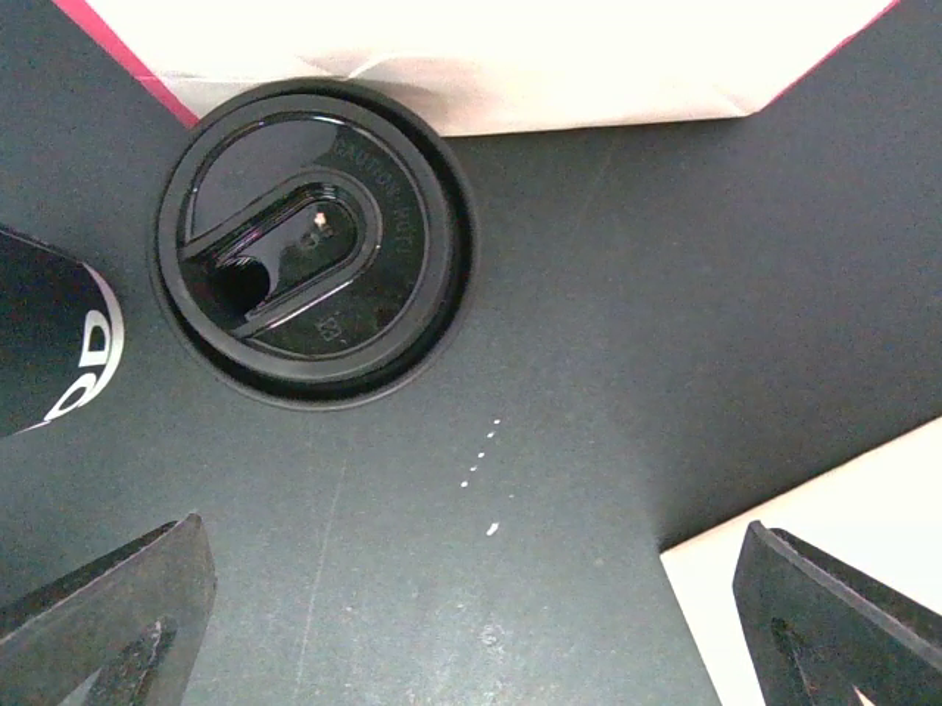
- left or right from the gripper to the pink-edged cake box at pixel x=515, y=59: right
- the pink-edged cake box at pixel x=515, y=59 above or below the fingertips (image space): above
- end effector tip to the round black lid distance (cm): 8.9
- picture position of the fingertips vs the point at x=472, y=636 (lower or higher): higher
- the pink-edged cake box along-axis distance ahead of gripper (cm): 10.9
